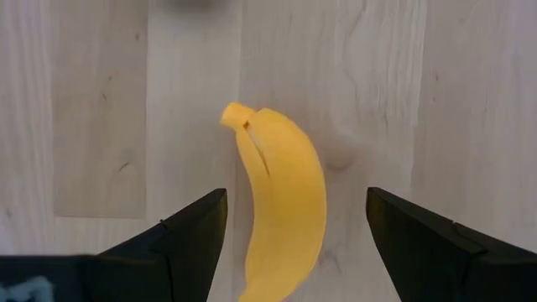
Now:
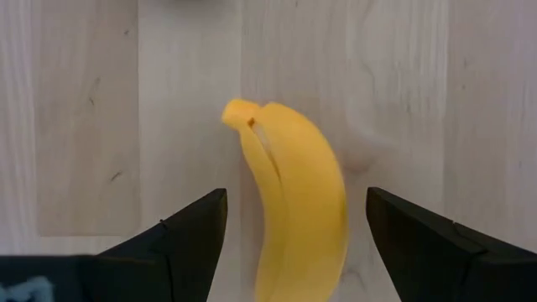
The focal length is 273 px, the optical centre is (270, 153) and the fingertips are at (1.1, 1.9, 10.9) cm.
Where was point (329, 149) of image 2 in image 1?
[314, 152]
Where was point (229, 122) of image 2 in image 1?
[227, 123]
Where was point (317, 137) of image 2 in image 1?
[304, 141]
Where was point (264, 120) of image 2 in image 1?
[258, 124]
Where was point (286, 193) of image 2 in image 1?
[274, 191]
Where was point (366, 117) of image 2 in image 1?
[348, 119]
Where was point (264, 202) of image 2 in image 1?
[255, 199]
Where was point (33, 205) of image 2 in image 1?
[51, 188]
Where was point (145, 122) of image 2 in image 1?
[151, 118]
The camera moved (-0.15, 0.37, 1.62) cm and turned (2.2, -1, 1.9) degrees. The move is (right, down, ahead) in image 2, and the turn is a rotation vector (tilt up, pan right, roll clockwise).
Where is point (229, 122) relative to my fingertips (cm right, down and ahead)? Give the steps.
Same point in image 1: (227, 123)
Lens distortion: small
With the camera's turn undone = (227, 123) rotated by (-2.2, 1, -1.9) degrees = (231, 135)
Shift in y = 135 - 122 = 13 px
Pixels from centre = 135 - 153 = -18 px
Depth = (focal length * move down - pixels from centre * move ahead) / shift = (273 * 0.37 - (-18) * 1.62) / 13 = (101.01 - (-29.16)) / 13 = 130.17 / 13 = 10.0 cm
Right of the camera = (x - centre x) * depth / focal length = (229 - 270) * 10.0 / 273 = -1.5 cm
Down from the camera = (y - centre y) * depth / focal length = (122 - 153) * 10.0 / 273 = -1.1 cm
From the fingertips = (right, down, depth) - fingertips = (-1.5, -1.1, 10.0) - (1.1, 1.9, 10.9) = (-2.6, -3.0, -0.9) cm
If I closed now, would that point be between the fingertips? no
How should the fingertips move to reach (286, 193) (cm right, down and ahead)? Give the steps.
Same point in image 1: (274, 191)
Lens distortion: small
With the camera's turn undone = (274, 191) rotated by (-2.2, 1, -1.9) degrees = (280, 202)
Shift in y = 202 - 193 = 9 px, too small to triangulate
Depth by eye ≈ 9.2 cm
Right of the camera = (x - centre x) * depth / focal length = (286 - 270) * 9.2 / 273 = 0.5 cm
Down from the camera = (y - centre y) * depth / focal length = (193 - 153) * 9.2 / 273 = 1.3 cm
From the fingertips = (right, down, depth) - fingertips = (0.5, 1.3, 9.2) - (1.1, 1.9, 10.9) = (-0.6, -0.6, -1.7) cm
If I closed now, would that point be between the fingertips? maybe
